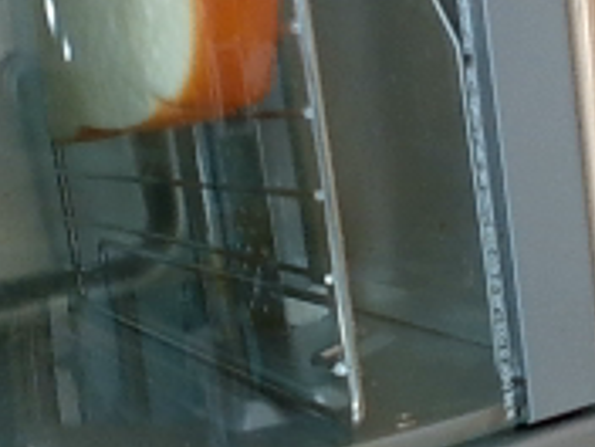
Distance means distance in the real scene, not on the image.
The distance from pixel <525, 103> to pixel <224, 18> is 74 mm.
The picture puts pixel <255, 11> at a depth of 217 mm.
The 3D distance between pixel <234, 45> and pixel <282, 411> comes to 93 mm.
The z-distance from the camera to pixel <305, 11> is 220 mm.
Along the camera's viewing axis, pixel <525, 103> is 242 mm out.
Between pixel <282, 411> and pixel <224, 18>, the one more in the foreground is pixel <224, 18>.
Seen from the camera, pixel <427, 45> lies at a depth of 237 mm.
